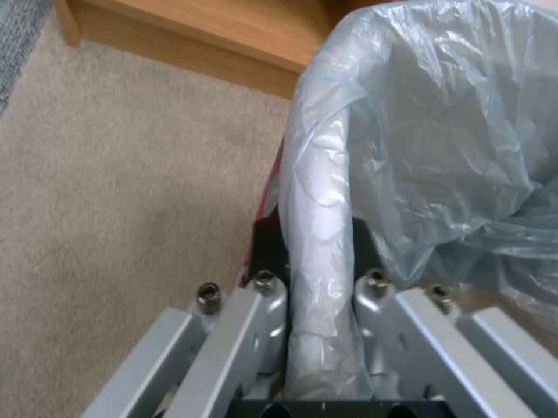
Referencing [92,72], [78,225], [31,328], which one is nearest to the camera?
[31,328]

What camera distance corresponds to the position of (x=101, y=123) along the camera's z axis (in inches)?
13.50

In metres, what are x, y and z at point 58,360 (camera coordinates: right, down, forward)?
(-0.198, 0.103, 0.253)

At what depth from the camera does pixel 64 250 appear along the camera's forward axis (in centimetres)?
28.5

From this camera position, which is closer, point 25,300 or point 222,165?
point 25,300

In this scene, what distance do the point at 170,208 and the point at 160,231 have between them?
0.02m

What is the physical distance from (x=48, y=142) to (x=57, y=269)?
12.0cm

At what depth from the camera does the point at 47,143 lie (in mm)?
321

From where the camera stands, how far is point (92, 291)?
0.28 metres

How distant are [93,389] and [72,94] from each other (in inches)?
10.29

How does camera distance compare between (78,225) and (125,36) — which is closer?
(78,225)

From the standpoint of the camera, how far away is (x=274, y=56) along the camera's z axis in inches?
14.82

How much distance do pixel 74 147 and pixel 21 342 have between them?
0.16 m

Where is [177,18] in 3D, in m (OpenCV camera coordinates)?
(-0.125, -0.176, 0.348)

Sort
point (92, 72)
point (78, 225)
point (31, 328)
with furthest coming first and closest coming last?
point (92, 72), point (78, 225), point (31, 328)

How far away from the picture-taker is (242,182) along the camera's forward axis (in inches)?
14.57

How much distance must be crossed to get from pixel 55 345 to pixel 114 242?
8.4 cm

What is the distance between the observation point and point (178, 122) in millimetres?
371

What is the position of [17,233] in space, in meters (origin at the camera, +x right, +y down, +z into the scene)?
(-0.262, 0.018, 0.283)

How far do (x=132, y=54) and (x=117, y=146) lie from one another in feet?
0.37

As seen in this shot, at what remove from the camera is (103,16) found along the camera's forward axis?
0.35 meters

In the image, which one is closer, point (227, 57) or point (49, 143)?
point (49, 143)

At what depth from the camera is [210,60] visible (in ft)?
1.29
